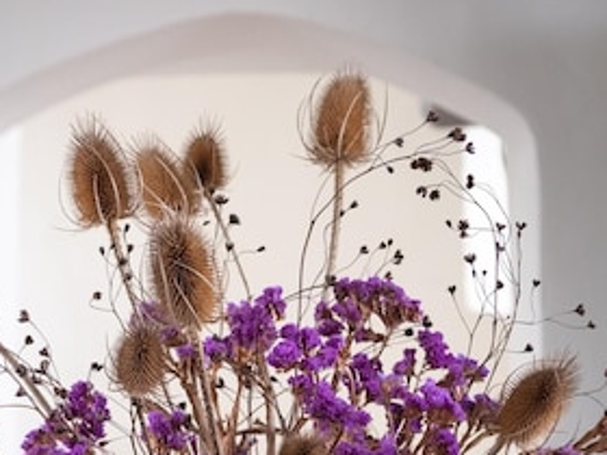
Width of the seed pod at (183, 274) greater than 0.07 m? nope
